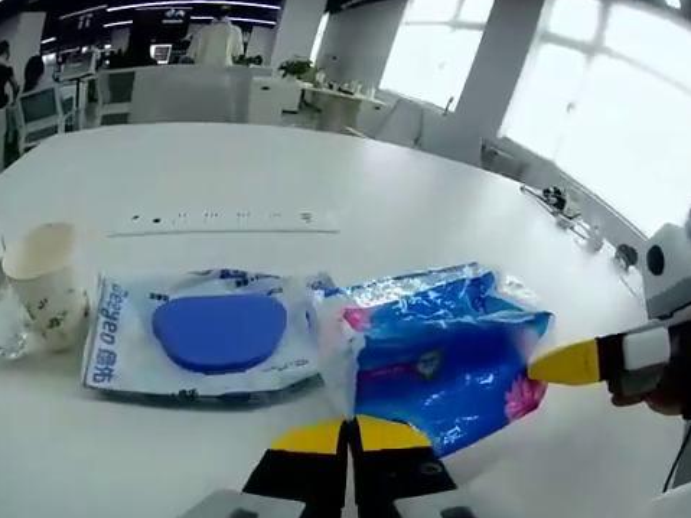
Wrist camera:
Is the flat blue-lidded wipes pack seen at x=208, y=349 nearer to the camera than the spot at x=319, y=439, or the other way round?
spot at x=319, y=439
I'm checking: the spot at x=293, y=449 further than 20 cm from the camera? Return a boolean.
false
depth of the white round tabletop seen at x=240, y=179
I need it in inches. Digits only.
18
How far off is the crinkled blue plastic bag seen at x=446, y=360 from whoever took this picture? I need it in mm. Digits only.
131
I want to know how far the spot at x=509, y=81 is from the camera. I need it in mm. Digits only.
2109
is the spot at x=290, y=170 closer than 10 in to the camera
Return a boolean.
false
